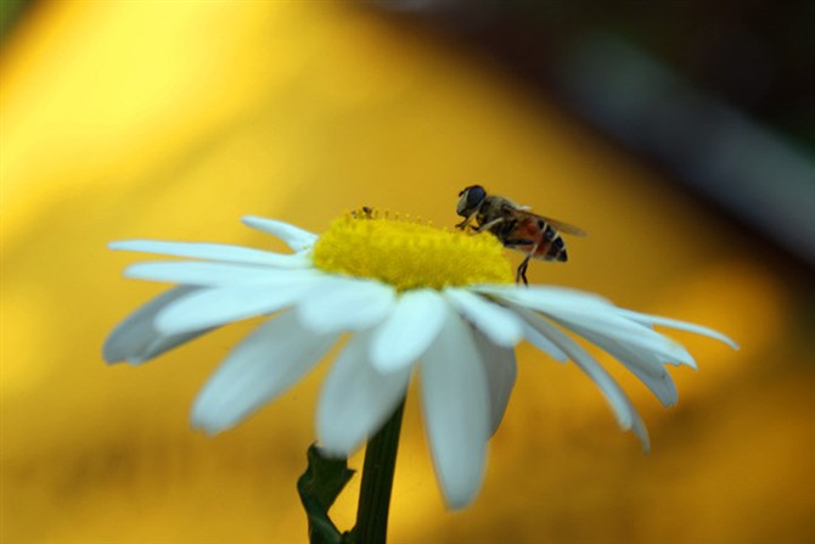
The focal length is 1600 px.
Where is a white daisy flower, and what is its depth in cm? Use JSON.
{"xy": [386, 327], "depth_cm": 14.2}
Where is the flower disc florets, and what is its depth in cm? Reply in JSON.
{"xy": [408, 252], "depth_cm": 16.1}
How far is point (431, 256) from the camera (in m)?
0.161
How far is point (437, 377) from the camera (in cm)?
14.3
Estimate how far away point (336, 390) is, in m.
0.139
